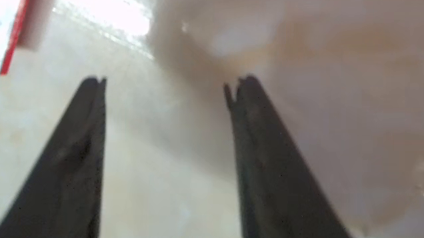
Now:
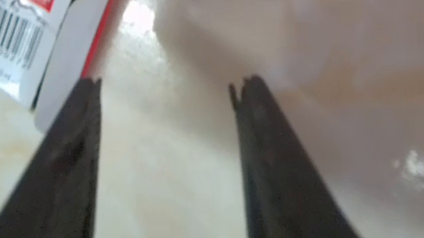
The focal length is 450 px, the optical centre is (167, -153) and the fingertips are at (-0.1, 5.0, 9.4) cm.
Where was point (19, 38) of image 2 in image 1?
out of view
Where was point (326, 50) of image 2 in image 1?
[282, 8]
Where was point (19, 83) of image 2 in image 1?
out of view
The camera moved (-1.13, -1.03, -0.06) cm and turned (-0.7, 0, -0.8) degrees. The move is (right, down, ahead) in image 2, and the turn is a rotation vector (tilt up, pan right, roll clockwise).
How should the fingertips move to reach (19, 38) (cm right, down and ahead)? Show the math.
Same point in image 1: out of view, so can't triangulate
Depth by eye ≈ 11.9 cm
Right of the camera ≈ -3.9 cm
Down from the camera ≈ 4.7 cm
Offset = (right, down, depth) - fingertips = (-3.9, 4.7, 11.9) - (-0.1, 5.0, 9.4) = (-3.8, -0.3, 2.5) cm
Between the fingers? no
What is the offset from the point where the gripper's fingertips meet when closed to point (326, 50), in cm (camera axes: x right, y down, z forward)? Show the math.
Same point in image 1: (282, 8)
Lens distortion: small
With the camera's turn undone = (282, 8) rotated by (0.7, 0, 0.8) degrees = (279, 3)
Disparity in x = 279 - 326 = -47 px
Pixels from centre = 279 - 167 = 112 px
Depth = (focal length · move right - pixels from centre · move ahead) / disparity = (450 · (-1.13) - 112 · (-0.06)) / (-47) = (-508.5 - (-6.72)) / (-47) = -501.78 / (-47) = 10.7 cm
Right of the camera ≈ 3.8 cm
Down from the camera ≈ 4.5 cm
Offset = (right, down, depth) - fingertips = (3.8, 4.5, 10.7) - (-0.1, 5.0, 9.4) = (3.9, -0.5, 1.3) cm
Between the fingers? maybe
